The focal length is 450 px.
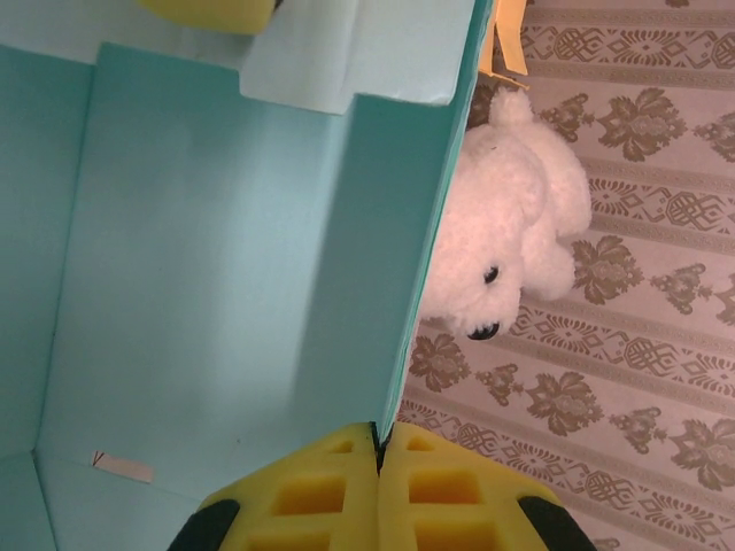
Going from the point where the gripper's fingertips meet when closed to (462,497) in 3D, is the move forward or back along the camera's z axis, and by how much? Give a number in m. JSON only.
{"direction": "back", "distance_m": 0.022}

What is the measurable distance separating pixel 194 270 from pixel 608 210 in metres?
0.409

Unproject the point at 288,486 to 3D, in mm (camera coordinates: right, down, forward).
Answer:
(-13, 33, 69)

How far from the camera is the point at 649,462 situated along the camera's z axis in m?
0.430

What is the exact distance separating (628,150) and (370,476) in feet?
1.511

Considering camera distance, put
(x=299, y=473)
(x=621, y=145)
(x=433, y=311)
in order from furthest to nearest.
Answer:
(x=621, y=145) → (x=433, y=311) → (x=299, y=473)

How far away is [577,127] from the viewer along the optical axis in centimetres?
44.3

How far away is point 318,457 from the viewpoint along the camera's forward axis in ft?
0.247

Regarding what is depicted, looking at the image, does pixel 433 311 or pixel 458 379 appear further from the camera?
pixel 458 379

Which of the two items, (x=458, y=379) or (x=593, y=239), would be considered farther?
(x=458, y=379)

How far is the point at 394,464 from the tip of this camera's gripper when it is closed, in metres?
0.022

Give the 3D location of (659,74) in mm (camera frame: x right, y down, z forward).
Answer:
(270, -188, 414)

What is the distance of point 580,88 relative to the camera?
44.1 centimetres

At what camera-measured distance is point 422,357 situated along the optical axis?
518mm

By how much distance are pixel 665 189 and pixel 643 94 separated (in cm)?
9.3

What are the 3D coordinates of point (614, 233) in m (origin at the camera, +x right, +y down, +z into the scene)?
(0.238, -0.041, 0.434)

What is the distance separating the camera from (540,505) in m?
0.060

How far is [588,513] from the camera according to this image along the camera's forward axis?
0.453 meters

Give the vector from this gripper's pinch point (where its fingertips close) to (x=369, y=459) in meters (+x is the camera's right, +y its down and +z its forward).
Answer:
(-0.001, -0.005, -0.019)

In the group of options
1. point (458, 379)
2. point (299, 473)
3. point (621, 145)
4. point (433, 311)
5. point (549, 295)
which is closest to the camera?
point (299, 473)

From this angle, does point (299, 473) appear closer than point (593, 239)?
Yes

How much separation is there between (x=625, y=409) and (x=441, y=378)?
0.185 m

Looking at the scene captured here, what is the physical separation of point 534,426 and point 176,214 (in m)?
0.437

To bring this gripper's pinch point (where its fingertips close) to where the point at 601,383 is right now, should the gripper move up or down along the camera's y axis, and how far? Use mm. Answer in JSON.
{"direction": "down", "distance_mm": 73}

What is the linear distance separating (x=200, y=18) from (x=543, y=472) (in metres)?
0.519

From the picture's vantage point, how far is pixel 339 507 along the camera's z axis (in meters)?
0.070

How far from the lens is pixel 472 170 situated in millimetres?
252
